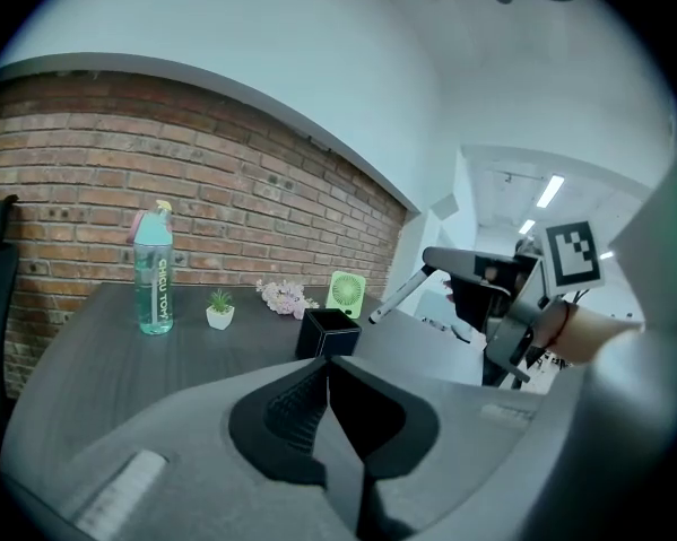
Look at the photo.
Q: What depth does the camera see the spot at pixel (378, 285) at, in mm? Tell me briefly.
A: In camera coordinates, the spot at pixel (378, 285) has a depth of 1398 mm.
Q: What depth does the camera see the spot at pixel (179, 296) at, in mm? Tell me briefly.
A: In camera coordinates, the spot at pixel (179, 296) has a depth of 410 mm.
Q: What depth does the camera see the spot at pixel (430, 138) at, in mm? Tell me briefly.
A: In camera coordinates, the spot at pixel (430, 138) has a depth of 1128 mm.
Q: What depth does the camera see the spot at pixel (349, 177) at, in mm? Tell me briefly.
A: In camera coordinates, the spot at pixel (349, 177) has a depth of 867 mm.
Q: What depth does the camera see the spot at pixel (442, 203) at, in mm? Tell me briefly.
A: In camera coordinates, the spot at pixel (442, 203) has a depth of 1241 mm.
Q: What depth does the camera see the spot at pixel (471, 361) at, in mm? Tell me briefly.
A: In camera coordinates, the spot at pixel (471, 361) has a depth of 477 mm.
